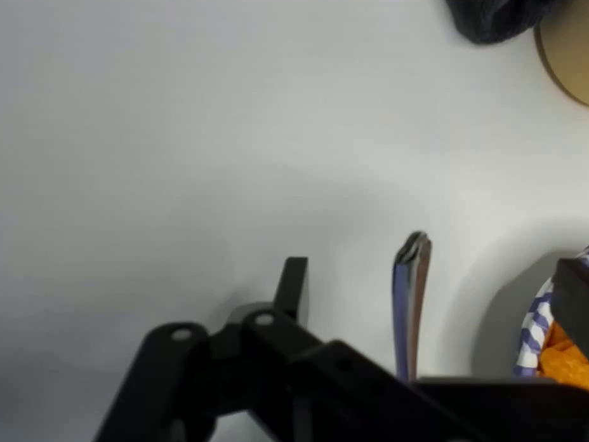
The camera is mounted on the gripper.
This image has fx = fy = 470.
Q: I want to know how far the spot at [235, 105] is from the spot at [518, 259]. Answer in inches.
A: From the spot at [235, 105] to the spot at [518, 259] it is 6.7 inches.
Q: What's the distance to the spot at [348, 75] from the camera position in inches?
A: The spot at [348, 75] lies at roughly 9.0 inches from the camera.
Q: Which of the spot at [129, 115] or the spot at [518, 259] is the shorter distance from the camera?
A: The nearer to the camera, of the spot at [129, 115] and the spot at [518, 259], is the spot at [129, 115].
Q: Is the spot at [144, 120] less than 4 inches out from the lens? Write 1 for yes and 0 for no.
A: 0
